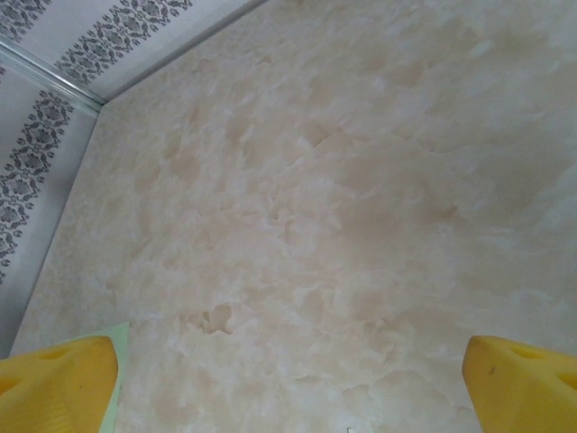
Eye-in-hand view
Prompt: Pixel (361,382) nearer to the lens than pixel (219,337)? Reply YES or NO.
Response: YES

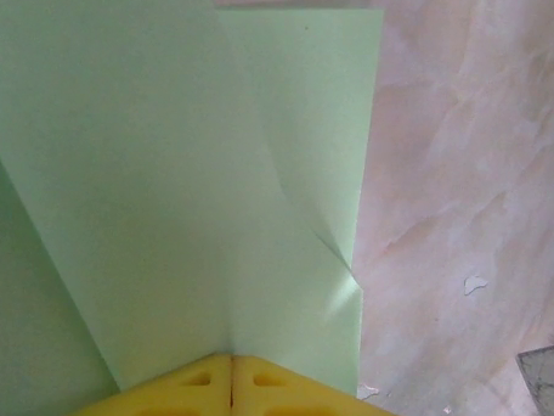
Prompt: Pixel (530,384) nearer to the lens than pixel (15,247)? Reply YES or NO.
Response: NO

